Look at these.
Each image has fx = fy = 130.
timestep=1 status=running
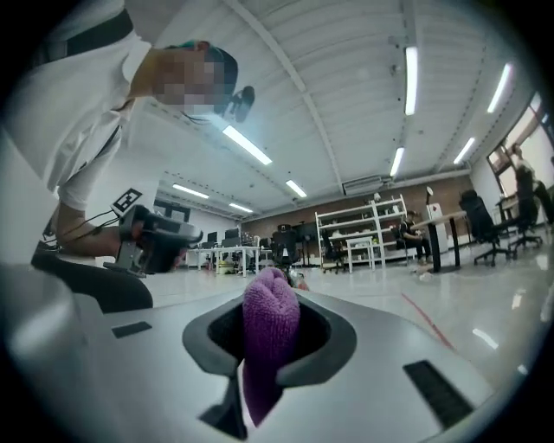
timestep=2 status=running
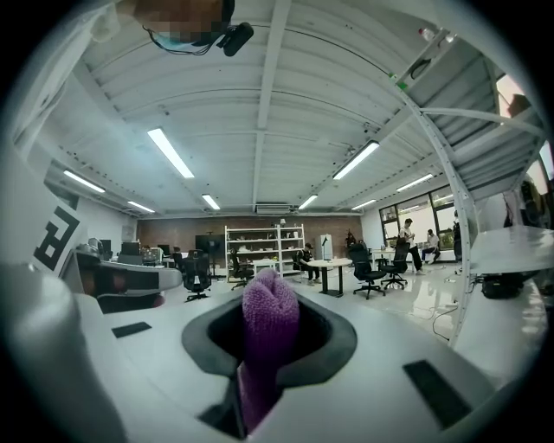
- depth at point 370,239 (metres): 4.6
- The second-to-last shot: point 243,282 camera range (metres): 2.3
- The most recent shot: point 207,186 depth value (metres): 3.2
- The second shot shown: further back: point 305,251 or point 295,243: point 295,243
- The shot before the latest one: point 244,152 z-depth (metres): 2.8
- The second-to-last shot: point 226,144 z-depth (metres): 2.5
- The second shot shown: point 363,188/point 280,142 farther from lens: point 363,188
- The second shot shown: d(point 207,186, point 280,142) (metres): 2.3
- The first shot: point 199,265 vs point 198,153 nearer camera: point 198,153
